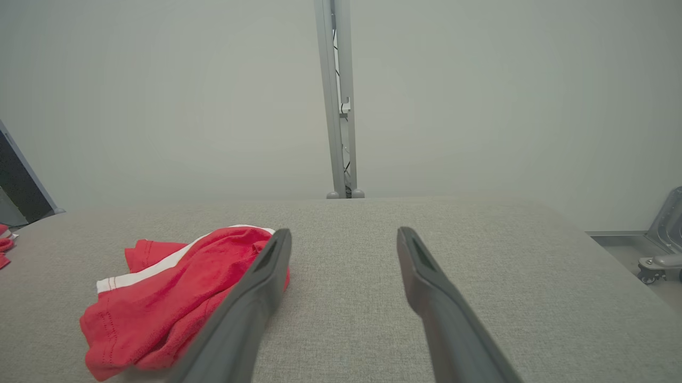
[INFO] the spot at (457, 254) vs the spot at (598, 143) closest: the spot at (457, 254)
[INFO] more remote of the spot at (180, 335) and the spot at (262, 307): the spot at (180, 335)
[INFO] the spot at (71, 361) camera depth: 23.7 centimeters
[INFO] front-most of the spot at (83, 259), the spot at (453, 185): the spot at (83, 259)
